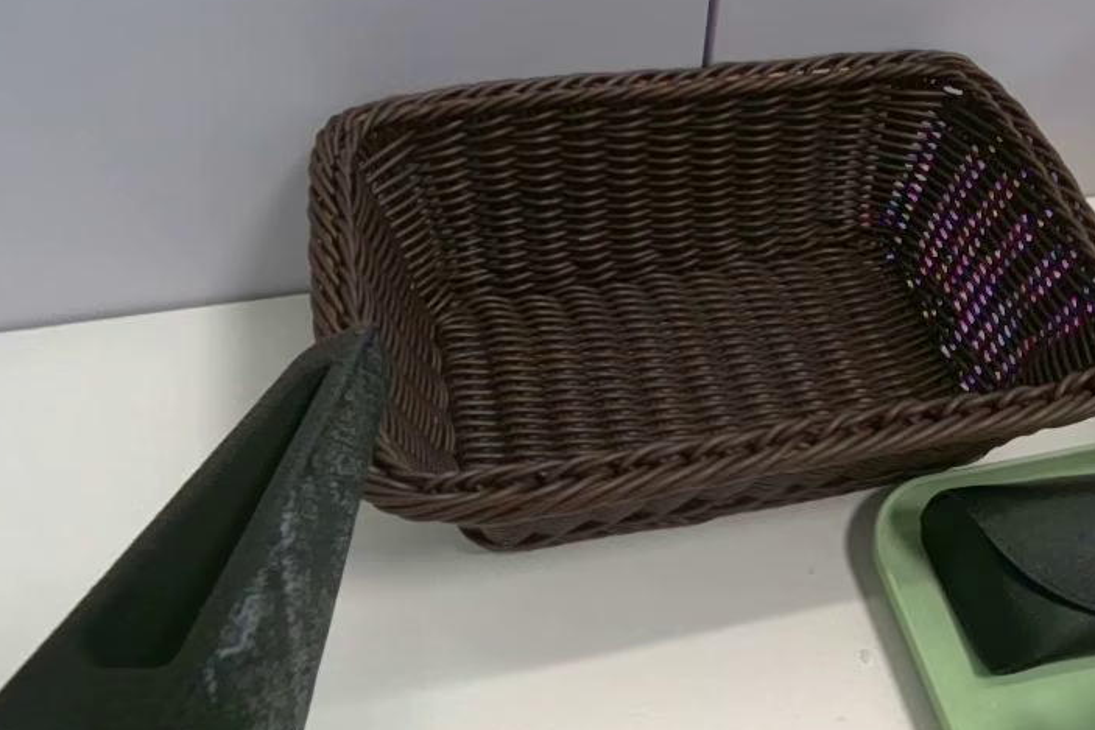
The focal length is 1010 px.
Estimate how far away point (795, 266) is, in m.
0.501
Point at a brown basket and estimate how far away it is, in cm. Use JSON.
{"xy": [737, 284], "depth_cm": 49.0}
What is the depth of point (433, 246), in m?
0.449
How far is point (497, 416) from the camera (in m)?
0.431
